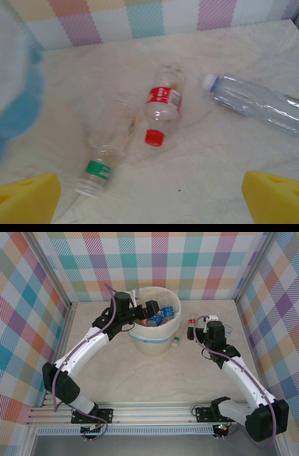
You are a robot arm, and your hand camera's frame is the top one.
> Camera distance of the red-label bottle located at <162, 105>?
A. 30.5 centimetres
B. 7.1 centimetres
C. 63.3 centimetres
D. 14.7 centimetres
A.
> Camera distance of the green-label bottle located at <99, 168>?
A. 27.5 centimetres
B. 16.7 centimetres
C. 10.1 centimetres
A.
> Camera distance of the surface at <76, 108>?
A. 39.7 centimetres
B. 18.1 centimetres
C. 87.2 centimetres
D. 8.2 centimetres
A.
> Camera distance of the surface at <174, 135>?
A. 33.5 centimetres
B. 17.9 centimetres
A.
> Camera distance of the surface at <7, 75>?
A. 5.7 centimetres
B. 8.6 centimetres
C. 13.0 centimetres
C.
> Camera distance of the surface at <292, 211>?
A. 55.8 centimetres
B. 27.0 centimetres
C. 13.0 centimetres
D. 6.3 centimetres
D.
